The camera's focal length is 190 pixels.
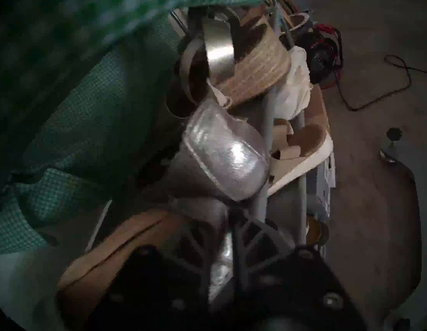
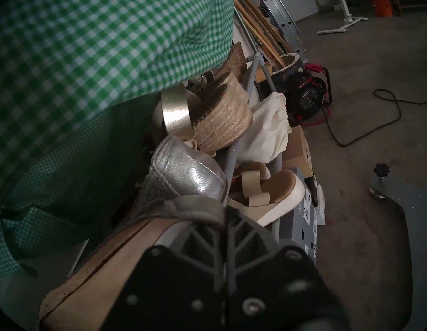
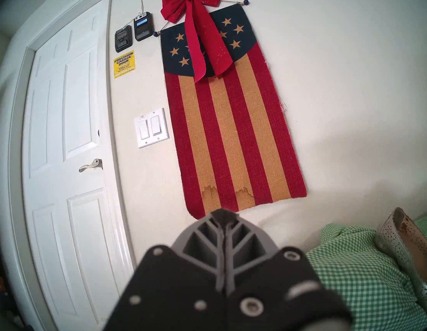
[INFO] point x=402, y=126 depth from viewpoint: 0.44 m
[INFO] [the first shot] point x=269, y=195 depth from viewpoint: 0.35 m
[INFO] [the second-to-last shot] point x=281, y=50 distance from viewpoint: 1.72 m
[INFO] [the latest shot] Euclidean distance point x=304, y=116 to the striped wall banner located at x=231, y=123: 0.22 m
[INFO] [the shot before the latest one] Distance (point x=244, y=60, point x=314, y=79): 0.90 m
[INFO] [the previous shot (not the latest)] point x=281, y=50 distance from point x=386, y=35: 1.10 m
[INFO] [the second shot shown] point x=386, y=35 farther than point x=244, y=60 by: 0.88 m
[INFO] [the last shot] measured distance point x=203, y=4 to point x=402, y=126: 0.82 m
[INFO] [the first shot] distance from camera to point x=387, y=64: 0.90 m
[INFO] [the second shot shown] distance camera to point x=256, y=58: 0.45 m
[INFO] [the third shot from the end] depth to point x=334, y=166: 0.75 m
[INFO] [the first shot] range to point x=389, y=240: 0.54 m
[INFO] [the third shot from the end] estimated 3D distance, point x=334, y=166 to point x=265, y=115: 0.72 m
